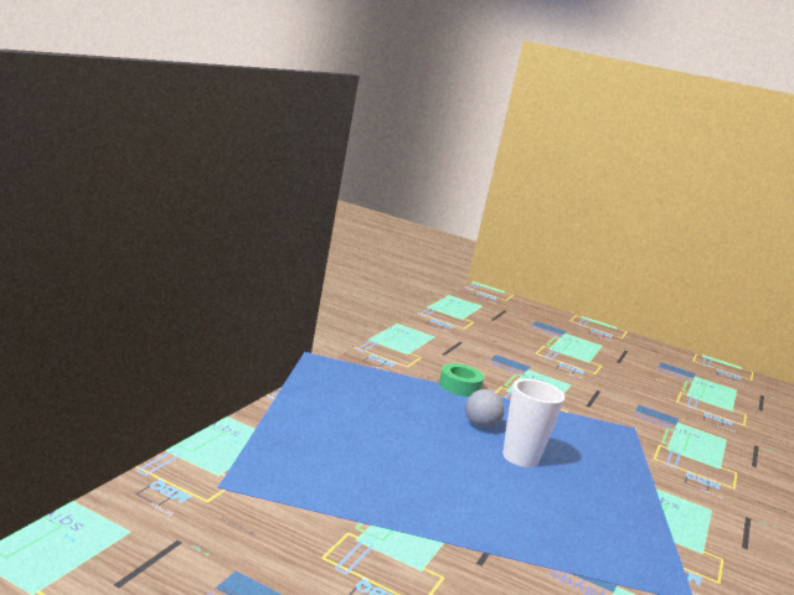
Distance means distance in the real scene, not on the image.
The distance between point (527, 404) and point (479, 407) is 8.1 cm.
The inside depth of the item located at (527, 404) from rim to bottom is 7.4 cm.
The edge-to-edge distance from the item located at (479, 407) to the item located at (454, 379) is 5.1 cm.
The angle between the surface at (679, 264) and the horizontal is 90 degrees.
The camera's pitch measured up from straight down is 72 degrees.
